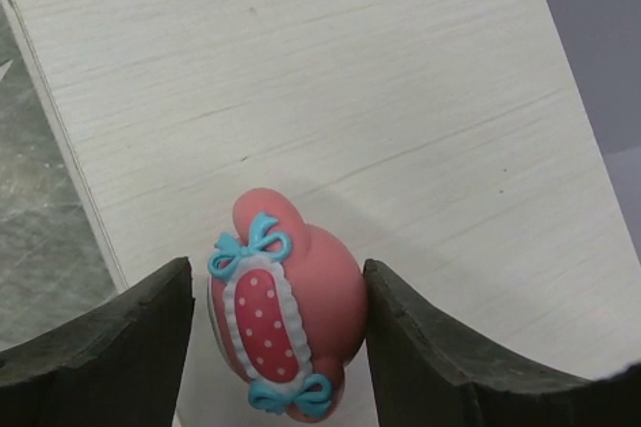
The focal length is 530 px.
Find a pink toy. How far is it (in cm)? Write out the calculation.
Position in the image: (286, 282)
Endpoints: (248, 396), (314, 227)
Span in the image = √((314 − 248)² + (396 − 227)²) = 181 px
Actual span ≈ 4.1 cm
Depth = focal length × actual span / span in the image = 530 × 4.1 / 181 = 12.0 cm
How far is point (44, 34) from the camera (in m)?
0.155
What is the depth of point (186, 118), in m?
0.167
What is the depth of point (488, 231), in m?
0.203
